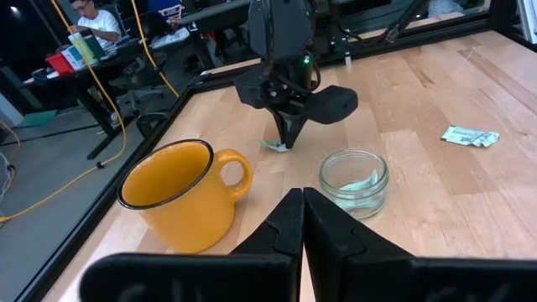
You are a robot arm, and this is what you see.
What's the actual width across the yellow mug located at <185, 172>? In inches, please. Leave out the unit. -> 5.3
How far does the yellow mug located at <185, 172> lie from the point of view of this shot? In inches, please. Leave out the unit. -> 13.8
